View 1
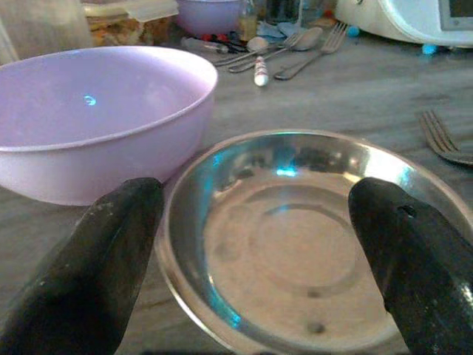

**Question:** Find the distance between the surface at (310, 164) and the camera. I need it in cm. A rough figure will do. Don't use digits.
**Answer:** nineteen centimetres

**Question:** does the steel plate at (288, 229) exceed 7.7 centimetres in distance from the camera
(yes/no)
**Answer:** yes

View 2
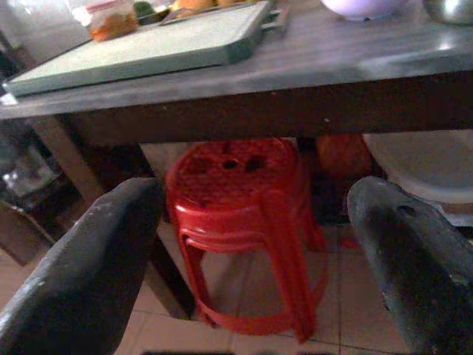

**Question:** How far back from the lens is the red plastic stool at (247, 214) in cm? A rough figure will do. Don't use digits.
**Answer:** fifty-three centimetres

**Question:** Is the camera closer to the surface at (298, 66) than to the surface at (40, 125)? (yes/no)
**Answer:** yes

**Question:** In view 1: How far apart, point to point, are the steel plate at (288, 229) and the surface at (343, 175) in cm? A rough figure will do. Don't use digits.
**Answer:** five centimetres

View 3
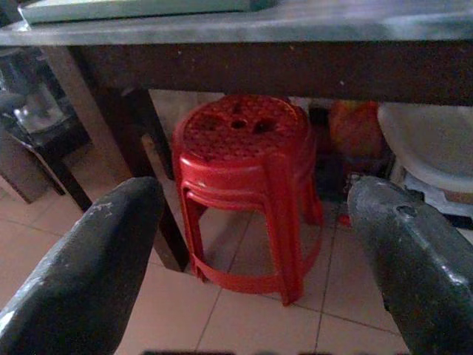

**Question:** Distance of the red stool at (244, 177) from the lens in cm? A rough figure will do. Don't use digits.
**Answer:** fifty-eight centimetres

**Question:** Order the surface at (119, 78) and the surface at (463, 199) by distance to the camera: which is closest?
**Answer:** the surface at (119, 78)

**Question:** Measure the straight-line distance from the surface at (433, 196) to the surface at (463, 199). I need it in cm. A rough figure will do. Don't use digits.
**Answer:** six centimetres

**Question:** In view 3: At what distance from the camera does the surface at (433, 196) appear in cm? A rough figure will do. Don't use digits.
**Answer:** seventy centimetres

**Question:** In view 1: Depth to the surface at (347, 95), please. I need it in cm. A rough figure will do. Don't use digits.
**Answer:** thirty-one centimetres

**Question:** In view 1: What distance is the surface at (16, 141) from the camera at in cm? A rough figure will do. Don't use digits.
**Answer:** seventeen centimetres

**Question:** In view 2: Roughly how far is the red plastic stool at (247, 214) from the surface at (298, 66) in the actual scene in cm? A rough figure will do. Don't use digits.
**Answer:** twenty-nine centimetres

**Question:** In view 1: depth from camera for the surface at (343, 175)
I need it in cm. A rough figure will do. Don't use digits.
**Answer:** eighteen centimetres

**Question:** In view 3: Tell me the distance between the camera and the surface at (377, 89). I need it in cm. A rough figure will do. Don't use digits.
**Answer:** thirty-six centimetres

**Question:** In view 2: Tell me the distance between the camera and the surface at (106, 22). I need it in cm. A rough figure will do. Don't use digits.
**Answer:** fifty-six centimetres

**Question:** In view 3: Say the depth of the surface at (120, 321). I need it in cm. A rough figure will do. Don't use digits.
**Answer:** seven centimetres

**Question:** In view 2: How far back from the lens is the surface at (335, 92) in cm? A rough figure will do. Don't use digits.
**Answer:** thirty centimetres

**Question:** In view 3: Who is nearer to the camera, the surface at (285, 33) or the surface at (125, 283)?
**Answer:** the surface at (125, 283)

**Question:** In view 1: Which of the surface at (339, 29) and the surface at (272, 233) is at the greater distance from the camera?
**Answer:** the surface at (339, 29)

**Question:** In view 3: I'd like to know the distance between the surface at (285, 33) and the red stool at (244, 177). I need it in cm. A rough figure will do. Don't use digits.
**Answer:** thirty centimetres

